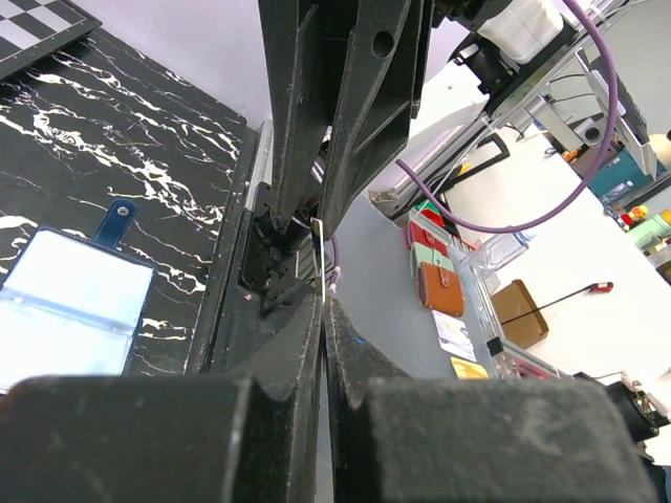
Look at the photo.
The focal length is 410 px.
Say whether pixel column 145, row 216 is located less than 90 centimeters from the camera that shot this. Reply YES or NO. YES
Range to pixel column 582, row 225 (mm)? 2369 millimeters
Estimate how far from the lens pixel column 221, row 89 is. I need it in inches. 26.6 inches
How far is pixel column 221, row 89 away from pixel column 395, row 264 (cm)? 41.4 centimeters
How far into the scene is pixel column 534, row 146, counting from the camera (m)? 2.613 meters
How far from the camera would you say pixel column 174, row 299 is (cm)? 39.2 centimeters
